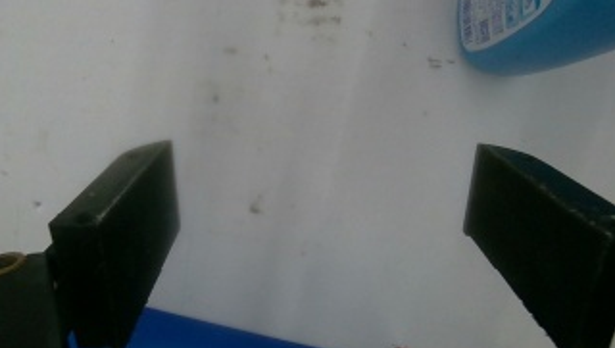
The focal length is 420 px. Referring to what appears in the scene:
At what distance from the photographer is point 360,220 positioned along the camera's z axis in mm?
270

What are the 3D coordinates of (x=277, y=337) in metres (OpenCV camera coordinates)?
(-0.021, 0.110, 0.285)

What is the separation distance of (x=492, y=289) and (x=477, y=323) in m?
0.03

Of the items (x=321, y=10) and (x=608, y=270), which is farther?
(x=321, y=10)

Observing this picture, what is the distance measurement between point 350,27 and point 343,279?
0.16 m

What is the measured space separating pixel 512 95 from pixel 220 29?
0.596ft

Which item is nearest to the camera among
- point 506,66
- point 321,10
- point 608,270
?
point 608,270

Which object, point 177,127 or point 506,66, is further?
point 177,127

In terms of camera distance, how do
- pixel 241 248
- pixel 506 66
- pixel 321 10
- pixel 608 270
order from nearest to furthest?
pixel 608 270, pixel 506 66, pixel 321 10, pixel 241 248

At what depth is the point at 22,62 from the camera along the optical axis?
26.4cm

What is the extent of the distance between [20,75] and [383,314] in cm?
28.9

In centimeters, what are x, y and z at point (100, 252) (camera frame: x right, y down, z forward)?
(-3.5, 1.3, 6.8)

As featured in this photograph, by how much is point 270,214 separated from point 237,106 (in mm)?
72

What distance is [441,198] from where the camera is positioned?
265 millimetres

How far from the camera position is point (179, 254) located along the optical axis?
0.917 feet

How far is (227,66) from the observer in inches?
10.17

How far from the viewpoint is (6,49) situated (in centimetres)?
26.3

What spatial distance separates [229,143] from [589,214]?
0.717 ft

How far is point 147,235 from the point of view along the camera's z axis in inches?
3.38

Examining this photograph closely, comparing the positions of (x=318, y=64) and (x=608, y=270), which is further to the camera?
(x=318, y=64)

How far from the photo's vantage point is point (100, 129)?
0.27 meters

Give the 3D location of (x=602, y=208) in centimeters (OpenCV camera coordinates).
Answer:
(5.0, 0.6, 7.3)

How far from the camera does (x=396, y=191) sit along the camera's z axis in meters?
0.27
